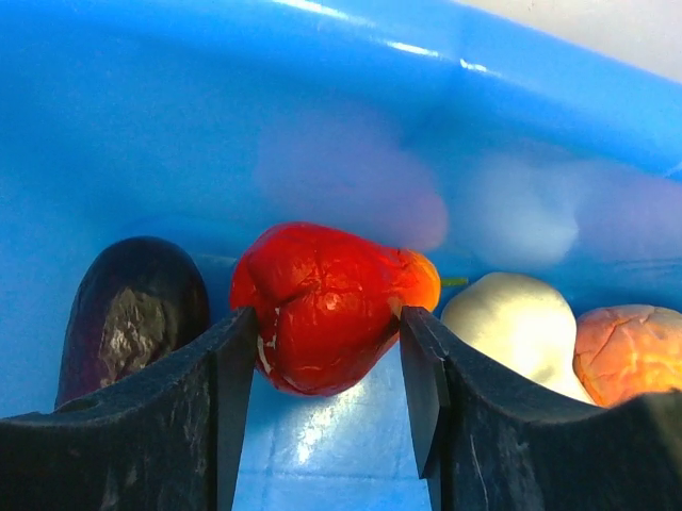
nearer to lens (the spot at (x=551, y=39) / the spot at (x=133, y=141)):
the spot at (x=551, y=39)
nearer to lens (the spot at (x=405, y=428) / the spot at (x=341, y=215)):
the spot at (x=341, y=215)
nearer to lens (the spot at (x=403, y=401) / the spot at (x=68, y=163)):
the spot at (x=68, y=163)
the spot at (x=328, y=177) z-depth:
10.8 cm
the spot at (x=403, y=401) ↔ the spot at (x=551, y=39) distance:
15.5 cm
